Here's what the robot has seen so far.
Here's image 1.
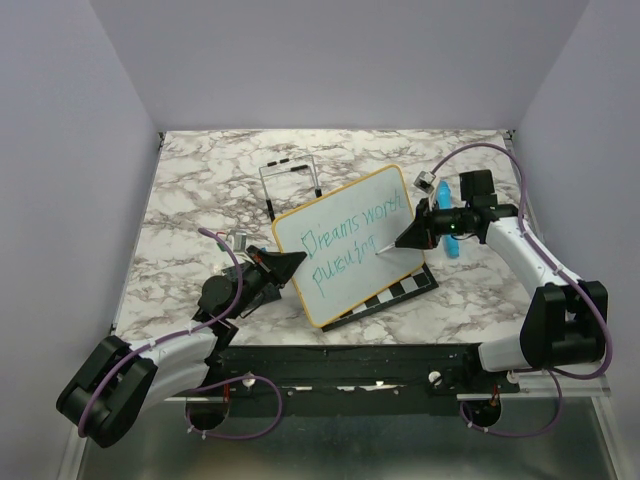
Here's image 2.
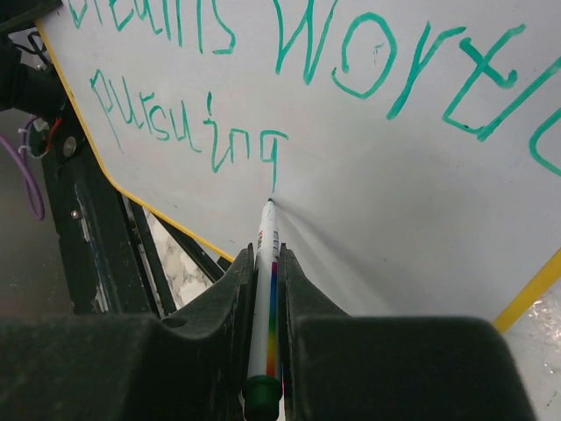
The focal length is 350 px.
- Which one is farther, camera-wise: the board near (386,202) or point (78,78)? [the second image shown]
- Point (78,78).
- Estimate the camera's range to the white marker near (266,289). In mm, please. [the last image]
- Roughly 116 millimeters.
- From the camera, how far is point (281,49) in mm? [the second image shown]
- Roughly 142 millimeters.
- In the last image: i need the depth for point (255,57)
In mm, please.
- Roughly 152 millimeters.
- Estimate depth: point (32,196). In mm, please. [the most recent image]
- Roughly 522 millimeters.
